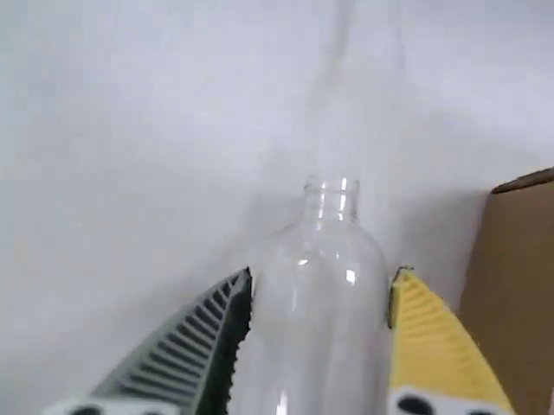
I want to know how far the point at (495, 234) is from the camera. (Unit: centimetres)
15.3
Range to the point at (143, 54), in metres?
0.153
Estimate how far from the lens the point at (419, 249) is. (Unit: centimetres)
15.9
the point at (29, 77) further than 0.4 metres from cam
nope
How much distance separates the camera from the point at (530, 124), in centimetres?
17.1
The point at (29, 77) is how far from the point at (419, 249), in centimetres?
16.4
